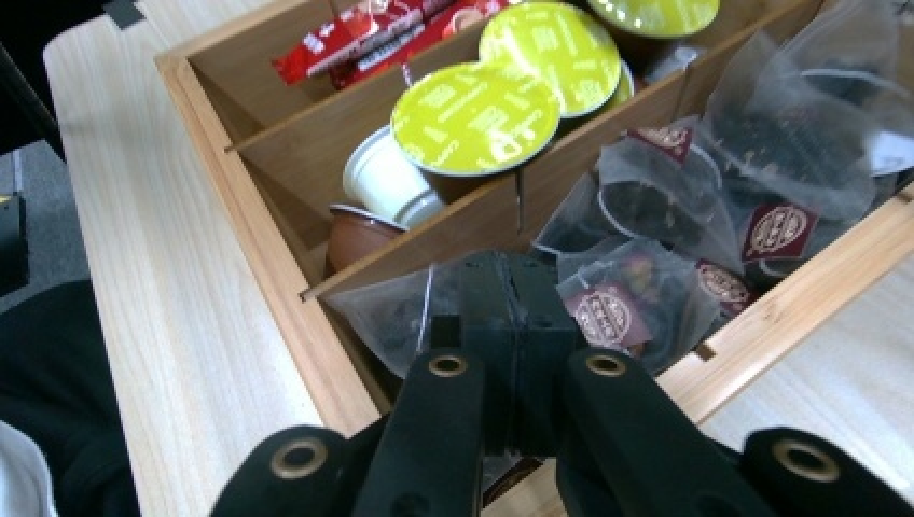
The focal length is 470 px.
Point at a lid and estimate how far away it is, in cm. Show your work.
Position in the image: (475, 119)
Opposite edges: (393, 119), (559, 119)
Size in the image = 559 − 393 = 166 px
True size ≈ 5.2 cm
Distance from the camera = focal length × true size ÷ size in the image = 470 × 5.2 ÷ 166 = 14.7 cm
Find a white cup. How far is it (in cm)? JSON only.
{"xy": [384, 184], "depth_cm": 17.4}
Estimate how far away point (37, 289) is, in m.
1.059
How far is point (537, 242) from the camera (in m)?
0.169
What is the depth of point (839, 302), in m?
0.105
